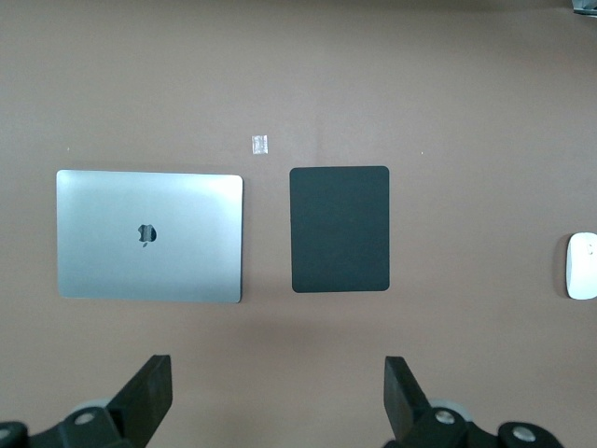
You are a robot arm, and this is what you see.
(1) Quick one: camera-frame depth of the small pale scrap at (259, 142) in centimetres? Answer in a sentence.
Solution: The small pale scrap at (259, 142) sits about 58.5 cm away.
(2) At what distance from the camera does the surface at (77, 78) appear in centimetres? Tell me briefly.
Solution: Looks like 57.6 cm.
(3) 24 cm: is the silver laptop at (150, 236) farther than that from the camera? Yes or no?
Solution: yes
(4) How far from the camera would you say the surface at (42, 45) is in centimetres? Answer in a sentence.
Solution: The surface at (42, 45) sits about 57.2 cm away.
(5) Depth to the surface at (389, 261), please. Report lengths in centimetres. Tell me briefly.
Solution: Approximately 60.0 cm.
